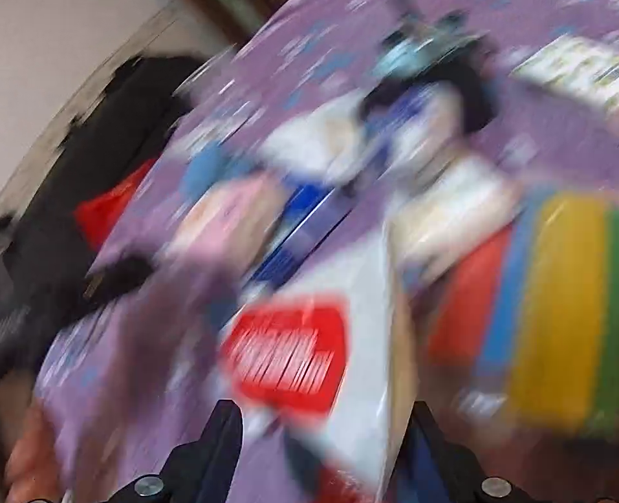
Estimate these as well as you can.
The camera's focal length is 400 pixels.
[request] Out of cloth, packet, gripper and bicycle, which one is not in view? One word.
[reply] Bicycle
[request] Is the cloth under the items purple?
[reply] Yes, the items are on a patterned purple cloth.
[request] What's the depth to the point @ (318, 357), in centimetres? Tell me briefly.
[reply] Somewhere near 11.6 centimeters.
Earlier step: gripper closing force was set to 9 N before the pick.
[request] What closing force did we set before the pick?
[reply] 9 N
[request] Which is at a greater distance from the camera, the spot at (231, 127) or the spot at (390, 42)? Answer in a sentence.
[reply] I think the spot at (231, 127).
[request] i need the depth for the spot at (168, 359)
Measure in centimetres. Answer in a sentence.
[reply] It's about 25.7 centimeters away.
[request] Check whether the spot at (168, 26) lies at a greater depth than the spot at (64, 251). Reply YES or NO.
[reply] YES
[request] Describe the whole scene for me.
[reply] A blurry wrist-camera view shows a cluttered surface covered with a patterned purple cloth. Various packets and boxes are spread over it, including a white one with a red patch near the gripper and a striped multicolored item on the right. Dark gripper fingers show at the bottom edge.
